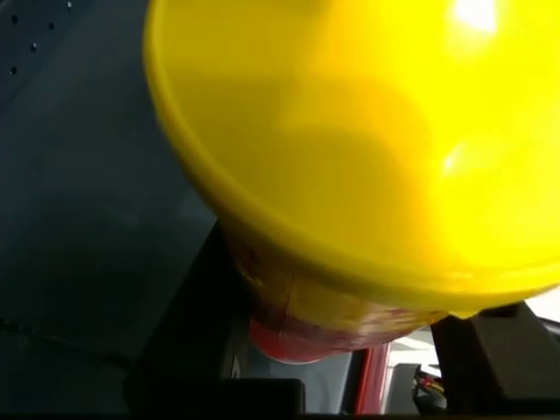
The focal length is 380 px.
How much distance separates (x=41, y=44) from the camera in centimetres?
32.6

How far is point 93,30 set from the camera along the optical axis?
34.8 cm

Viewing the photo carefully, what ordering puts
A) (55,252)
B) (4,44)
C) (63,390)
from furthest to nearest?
(4,44), (55,252), (63,390)

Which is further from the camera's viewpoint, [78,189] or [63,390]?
[78,189]

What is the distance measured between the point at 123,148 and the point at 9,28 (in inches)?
4.71

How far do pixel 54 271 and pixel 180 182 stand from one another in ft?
0.317

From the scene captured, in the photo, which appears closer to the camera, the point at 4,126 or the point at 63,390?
the point at 63,390

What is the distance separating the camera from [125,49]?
0.339 m

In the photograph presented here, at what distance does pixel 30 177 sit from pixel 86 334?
0.121 metres

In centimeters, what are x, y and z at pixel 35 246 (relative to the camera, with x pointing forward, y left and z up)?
(25.7, 15.6, -2.4)

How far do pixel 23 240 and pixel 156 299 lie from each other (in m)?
0.096

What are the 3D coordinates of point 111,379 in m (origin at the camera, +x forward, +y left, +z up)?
(0.224, 0.095, -0.097)

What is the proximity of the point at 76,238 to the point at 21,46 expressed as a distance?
16.5 centimetres

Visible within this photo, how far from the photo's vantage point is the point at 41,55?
12.93 inches

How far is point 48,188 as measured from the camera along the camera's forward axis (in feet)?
0.906

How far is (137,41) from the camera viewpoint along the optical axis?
34.1 centimetres

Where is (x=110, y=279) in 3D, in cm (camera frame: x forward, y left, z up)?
(25.0, 10.6, -4.4)

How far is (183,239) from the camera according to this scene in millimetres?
263

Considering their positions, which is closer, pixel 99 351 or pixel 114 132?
pixel 99 351

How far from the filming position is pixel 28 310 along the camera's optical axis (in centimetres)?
24.0

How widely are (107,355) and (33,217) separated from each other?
0.355 feet

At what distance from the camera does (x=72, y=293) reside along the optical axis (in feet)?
0.804

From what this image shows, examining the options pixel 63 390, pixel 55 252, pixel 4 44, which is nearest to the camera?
pixel 63 390
